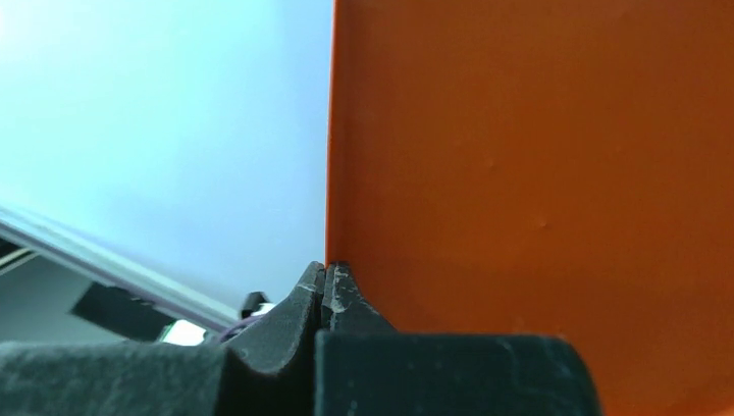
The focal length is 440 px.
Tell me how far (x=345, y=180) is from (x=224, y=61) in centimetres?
62.5

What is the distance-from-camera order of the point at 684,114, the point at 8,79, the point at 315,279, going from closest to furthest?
the point at 315,279 → the point at 684,114 → the point at 8,79

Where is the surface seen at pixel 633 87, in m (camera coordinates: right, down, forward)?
(0.085, -0.039, 0.145)

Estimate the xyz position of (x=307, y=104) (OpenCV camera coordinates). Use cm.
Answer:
(-9.7, -16.7, 71.4)

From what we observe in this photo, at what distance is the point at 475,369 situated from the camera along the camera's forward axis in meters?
0.033

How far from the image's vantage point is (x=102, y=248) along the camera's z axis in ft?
2.478

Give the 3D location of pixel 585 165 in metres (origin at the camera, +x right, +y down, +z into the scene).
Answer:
(0.074, -0.014, 0.152)

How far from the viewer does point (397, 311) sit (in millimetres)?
168

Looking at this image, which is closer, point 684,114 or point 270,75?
point 684,114

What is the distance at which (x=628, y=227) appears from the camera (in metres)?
0.157

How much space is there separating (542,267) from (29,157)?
2.787 ft

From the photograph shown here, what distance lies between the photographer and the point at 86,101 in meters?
0.702

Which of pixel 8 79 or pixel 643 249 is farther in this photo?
pixel 8 79

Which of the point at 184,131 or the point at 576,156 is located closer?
the point at 576,156

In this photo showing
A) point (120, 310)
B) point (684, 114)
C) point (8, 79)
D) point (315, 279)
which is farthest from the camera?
point (120, 310)

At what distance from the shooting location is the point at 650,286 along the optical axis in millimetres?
163

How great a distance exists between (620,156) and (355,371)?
0.149 meters

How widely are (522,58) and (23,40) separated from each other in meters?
0.831

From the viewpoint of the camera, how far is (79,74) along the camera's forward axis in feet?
2.276

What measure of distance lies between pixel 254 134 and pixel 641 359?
25.54 inches

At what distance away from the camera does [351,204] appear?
156mm

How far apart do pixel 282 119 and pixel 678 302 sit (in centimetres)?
63.4

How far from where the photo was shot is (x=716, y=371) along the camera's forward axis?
0.173 metres
